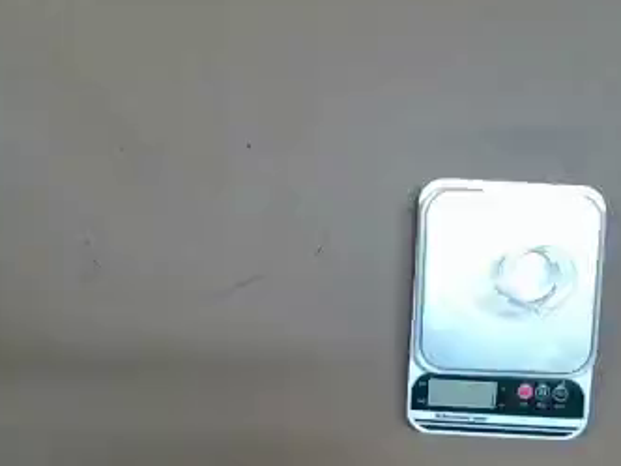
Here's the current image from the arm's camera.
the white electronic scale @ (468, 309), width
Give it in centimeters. 14.6 centimeters
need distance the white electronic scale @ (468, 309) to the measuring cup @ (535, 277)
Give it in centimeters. 5.8 centimeters
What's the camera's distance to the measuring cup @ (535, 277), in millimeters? 564 millimeters
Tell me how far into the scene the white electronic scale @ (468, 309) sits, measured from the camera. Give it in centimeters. 56.9 centimeters
